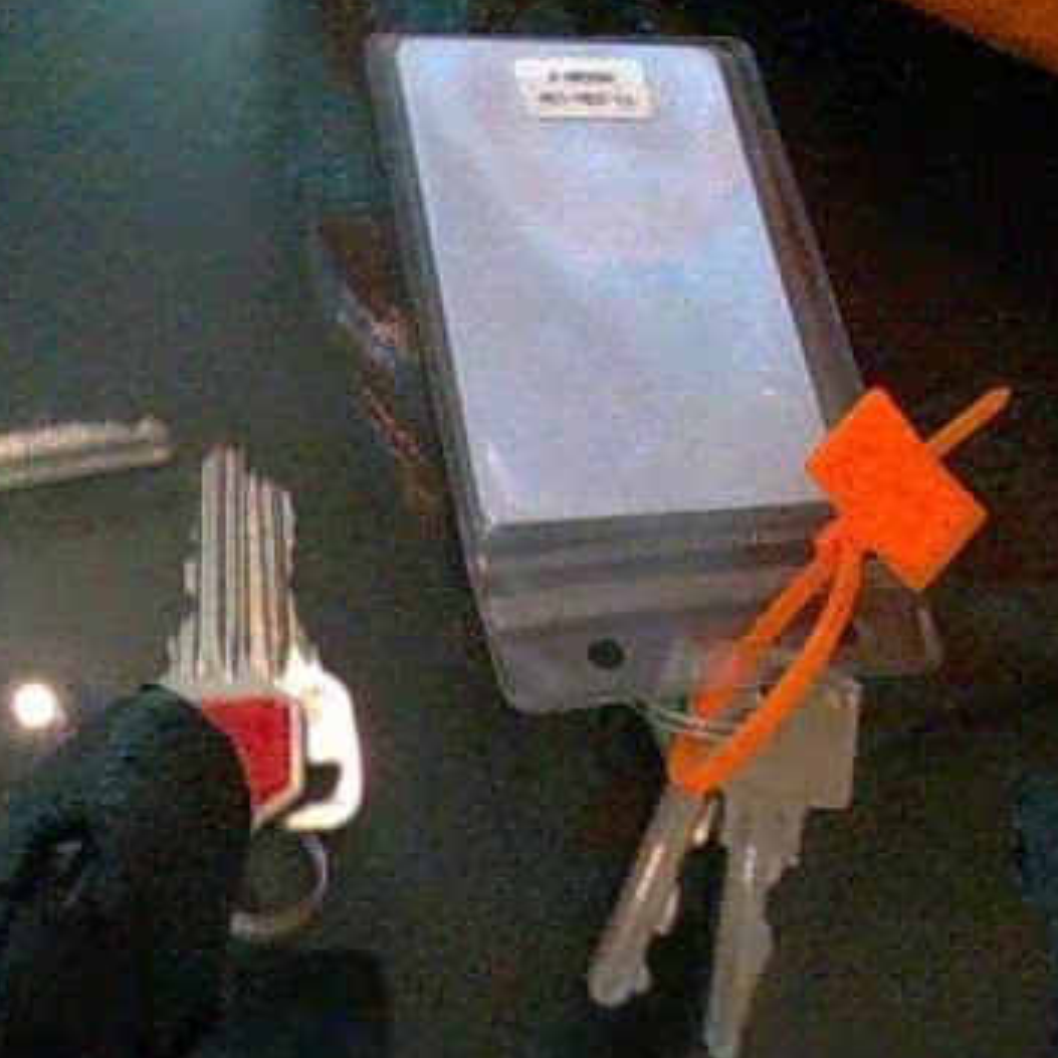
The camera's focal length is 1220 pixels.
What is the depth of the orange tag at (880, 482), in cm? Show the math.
Real size ≈ 2.1 cm
Endpoints: (836, 430), (947, 561)
Apparent size = √((947 − 836)² + (561 − 430)²) = 172 px
Depth = focal length × real size / apparent size = 1220 × 2.1 / 172 = 14.9 cm
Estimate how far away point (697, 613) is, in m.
0.155
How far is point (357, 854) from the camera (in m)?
0.144
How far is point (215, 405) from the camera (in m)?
0.158
